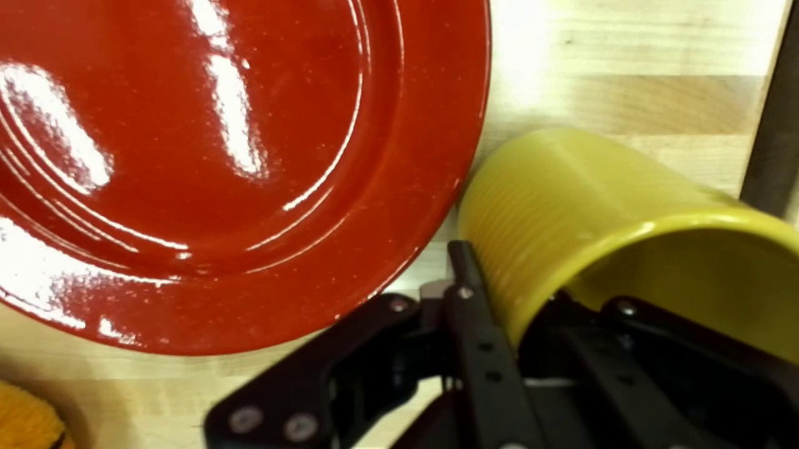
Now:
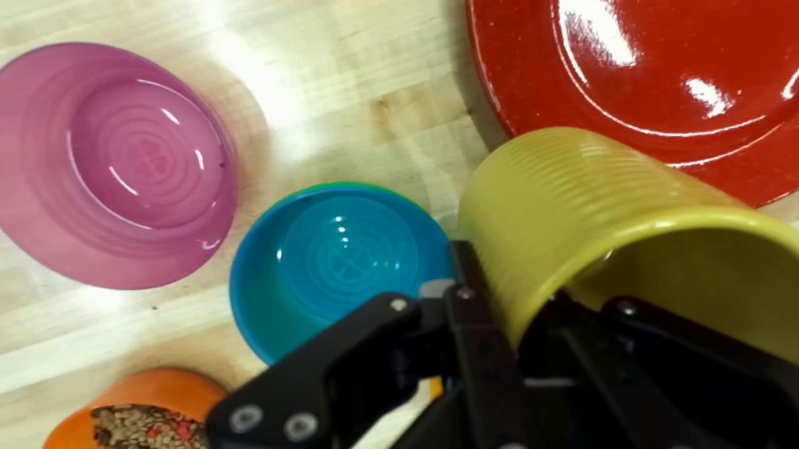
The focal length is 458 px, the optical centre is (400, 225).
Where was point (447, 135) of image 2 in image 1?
out of view
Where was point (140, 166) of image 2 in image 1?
out of view
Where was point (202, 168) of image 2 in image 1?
out of view
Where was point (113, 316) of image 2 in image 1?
out of view
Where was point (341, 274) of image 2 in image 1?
out of view
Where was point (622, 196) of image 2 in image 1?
moved
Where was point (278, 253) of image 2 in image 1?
out of view
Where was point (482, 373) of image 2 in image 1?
on the gripper
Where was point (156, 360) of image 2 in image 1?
out of view
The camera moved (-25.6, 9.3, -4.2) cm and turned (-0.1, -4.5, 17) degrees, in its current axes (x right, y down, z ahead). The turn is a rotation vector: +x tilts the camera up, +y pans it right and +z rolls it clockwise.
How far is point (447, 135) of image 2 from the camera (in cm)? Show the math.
In image 1: out of view, so can't triangulate
Depth by eye ≈ 26.9 cm
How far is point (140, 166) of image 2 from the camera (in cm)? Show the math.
In image 1: out of view, so can't triangulate
Depth by eye ≈ 25.8 cm
